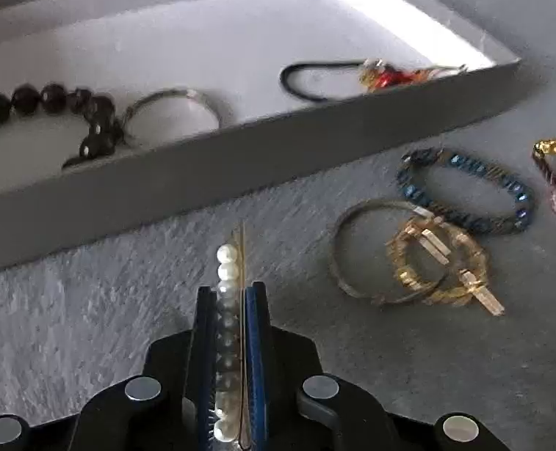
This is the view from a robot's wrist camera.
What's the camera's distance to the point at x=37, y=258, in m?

0.139 m.

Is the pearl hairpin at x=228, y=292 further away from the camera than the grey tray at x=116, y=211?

nope

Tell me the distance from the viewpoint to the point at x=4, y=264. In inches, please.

5.2 in or so.

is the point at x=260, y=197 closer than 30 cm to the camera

yep

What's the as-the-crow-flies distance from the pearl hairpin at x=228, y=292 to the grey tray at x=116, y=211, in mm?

roughly 50 mm

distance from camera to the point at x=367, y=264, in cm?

Maybe 15.7 cm.

